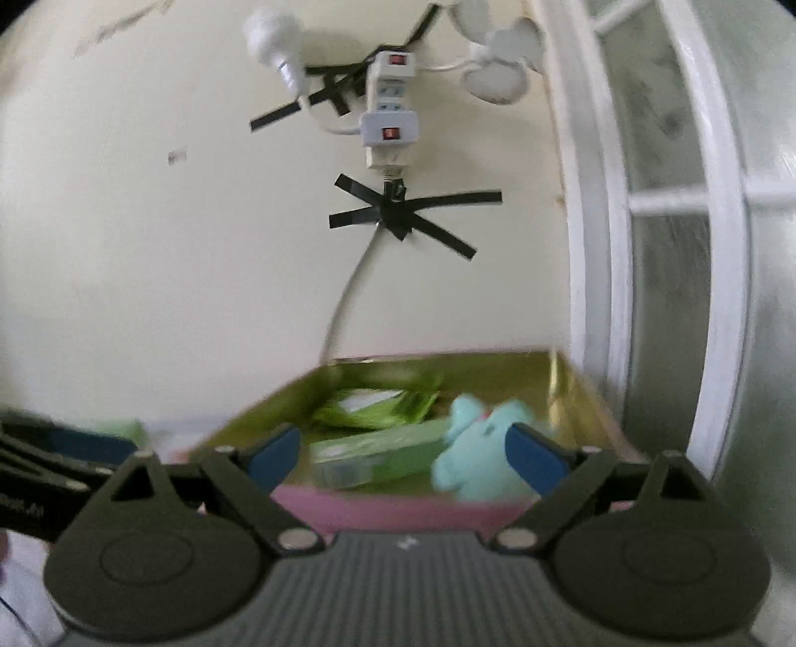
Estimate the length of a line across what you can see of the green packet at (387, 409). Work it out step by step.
True span: about 13.5 cm
Endpoints: (319, 407), (428, 411)
Span in pixels = sqrt((428 - 319)^2 + (411 - 407)^2) = 109 px
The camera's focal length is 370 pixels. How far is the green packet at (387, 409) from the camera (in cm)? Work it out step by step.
Distance from the camera = focal length * true span / span in pixels = 370 * 13.5 / 109 = 45.8 cm
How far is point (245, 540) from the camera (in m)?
0.053
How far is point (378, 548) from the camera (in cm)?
5.4
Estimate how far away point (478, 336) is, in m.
0.531
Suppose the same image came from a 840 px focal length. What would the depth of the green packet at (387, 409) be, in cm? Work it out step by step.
Distance from the camera = focal length * true span / span in pixels = 840 * 13.5 / 109 = 104.0 cm
